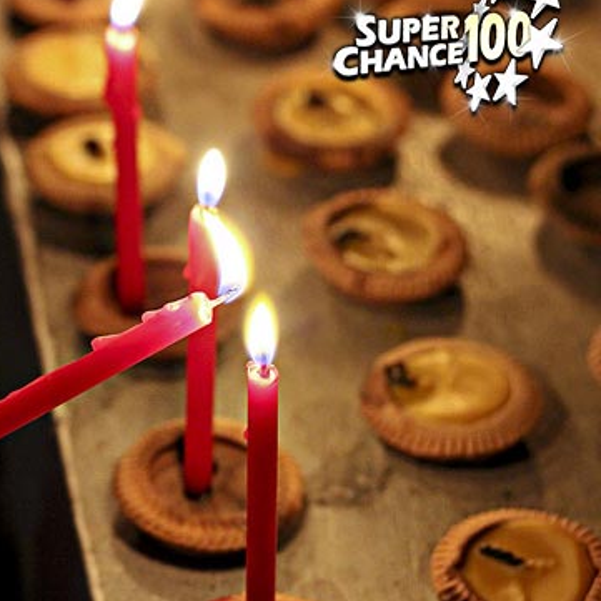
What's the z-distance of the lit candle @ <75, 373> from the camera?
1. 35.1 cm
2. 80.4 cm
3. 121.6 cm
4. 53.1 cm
4
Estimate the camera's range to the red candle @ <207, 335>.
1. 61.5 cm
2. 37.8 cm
1
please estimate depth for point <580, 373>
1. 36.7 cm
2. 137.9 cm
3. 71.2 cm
3
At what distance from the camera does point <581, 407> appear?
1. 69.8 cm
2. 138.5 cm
1
